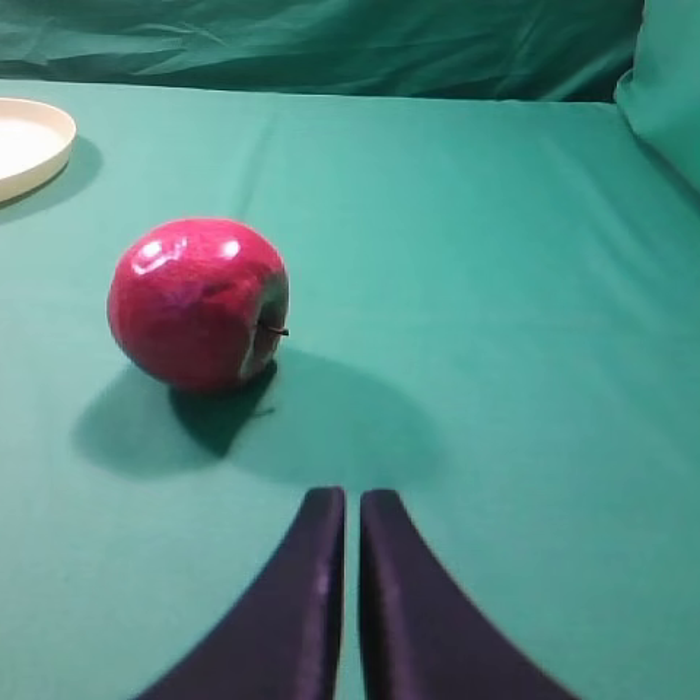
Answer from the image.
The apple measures 7.9 cm across.
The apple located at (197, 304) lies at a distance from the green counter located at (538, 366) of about 17.4 cm.
